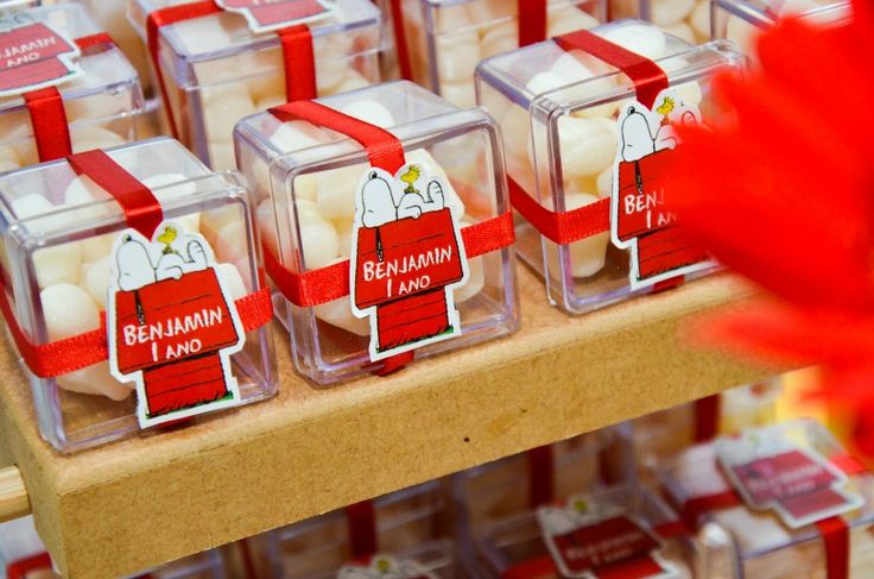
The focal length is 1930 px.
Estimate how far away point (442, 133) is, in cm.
40.9
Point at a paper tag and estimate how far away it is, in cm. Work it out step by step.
Location: (172, 326)
Opposite edges: (156, 231), (189, 416)
Apparent span = √((189 − 156)² + (416 − 231)²) = 188 px
Real span ≈ 3.8 cm
Distance from the camera = focal length × real span ÷ apparent span = 1930 × 3.8 ÷ 188 = 39.0 cm
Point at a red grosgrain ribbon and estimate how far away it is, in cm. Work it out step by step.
Location: (340, 271)
Opposite edges: (278, 288), (513, 231)
Apparent span = √((513 − 278)² + (288 − 231)²) = 242 px
Real span ≈ 5.1 cm
Distance from the camera = focal length × real span ÷ apparent span = 1930 × 5.1 ÷ 242 = 40.7 cm
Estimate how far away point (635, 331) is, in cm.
43.2
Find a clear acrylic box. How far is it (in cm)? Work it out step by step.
Location: (329, 209)
Opposite edges: (331, 98), (426, 354)
Apparent span = √((426 − 331)² + (354 − 98)²) = 273 px
Real span ≈ 5.9 cm
Distance from the camera = focal length × real span ÷ apparent span = 1930 × 5.9 ÷ 273 = 41.7 cm
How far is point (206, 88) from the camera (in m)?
0.453
